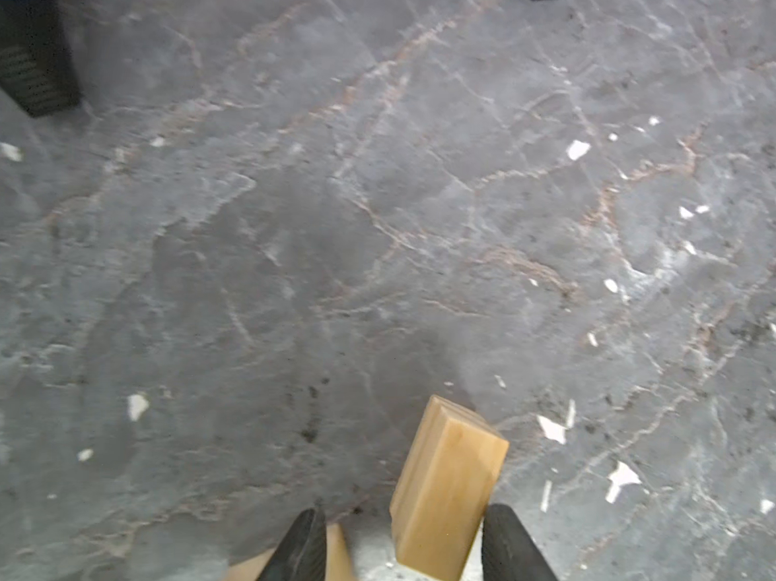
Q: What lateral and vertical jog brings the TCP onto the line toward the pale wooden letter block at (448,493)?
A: 9 millimeters right, then 11 millimeters up
